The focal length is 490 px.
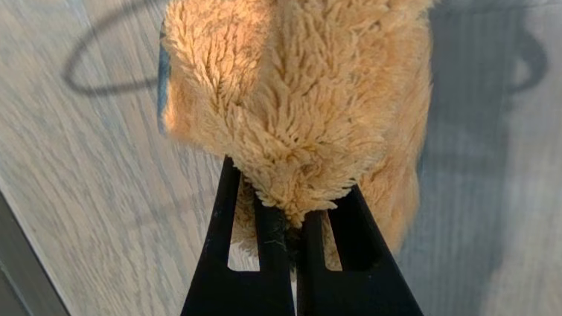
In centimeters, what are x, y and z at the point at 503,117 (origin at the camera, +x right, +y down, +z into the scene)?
(12.1, -2.2, 27.7)

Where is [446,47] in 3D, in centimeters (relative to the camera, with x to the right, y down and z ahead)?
(8.4, -5.7, 25.7)

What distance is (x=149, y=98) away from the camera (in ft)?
0.94

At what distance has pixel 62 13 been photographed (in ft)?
0.86

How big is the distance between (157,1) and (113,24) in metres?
0.03

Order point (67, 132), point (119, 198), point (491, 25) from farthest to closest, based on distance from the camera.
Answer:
point (119, 198) → point (67, 132) → point (491, 25)

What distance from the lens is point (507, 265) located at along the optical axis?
0.34 m

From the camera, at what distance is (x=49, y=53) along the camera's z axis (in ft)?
0.90

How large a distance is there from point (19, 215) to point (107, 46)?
0.542 feet

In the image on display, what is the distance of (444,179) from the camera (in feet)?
1.00

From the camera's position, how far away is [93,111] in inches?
11.65

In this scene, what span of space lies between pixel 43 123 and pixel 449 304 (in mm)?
310

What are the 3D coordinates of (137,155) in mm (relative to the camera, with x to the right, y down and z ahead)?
(-95, -1, 313)

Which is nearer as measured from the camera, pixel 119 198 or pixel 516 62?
pixel 516 62

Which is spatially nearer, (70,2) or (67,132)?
(70,2)

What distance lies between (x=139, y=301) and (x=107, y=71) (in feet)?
0.68

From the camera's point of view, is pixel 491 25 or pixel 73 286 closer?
pixel 491 25

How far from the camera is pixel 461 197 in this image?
31.1 centimetres

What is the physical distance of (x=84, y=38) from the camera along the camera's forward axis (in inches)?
10.57

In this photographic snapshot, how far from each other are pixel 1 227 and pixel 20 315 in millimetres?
71

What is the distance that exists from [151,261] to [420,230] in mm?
197

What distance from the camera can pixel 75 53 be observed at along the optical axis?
0.900ft

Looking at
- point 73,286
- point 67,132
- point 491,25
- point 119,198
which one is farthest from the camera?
point 73,286
